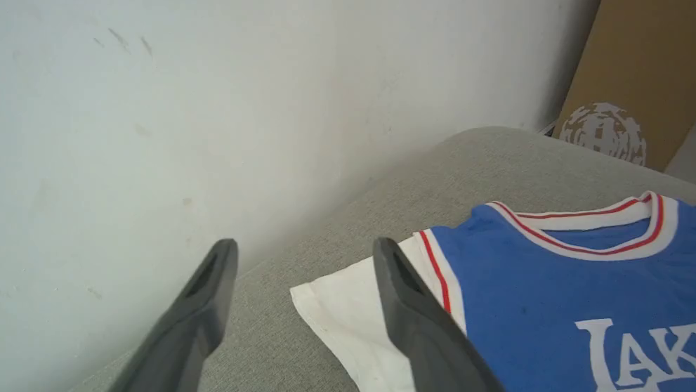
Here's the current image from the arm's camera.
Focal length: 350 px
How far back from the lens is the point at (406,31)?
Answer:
45.9 centimetres
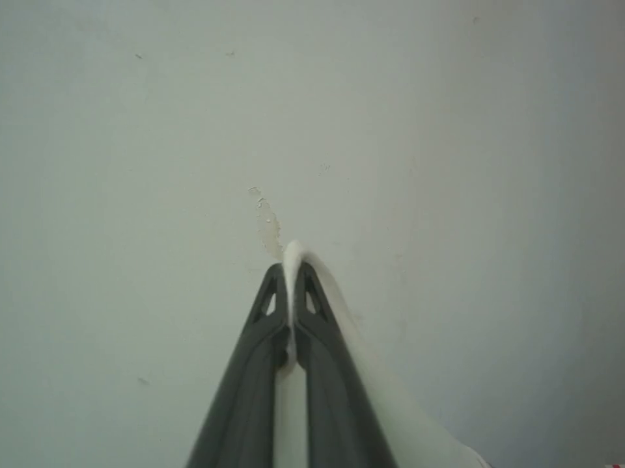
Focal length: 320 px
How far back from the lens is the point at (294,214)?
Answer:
33.4 centimetres
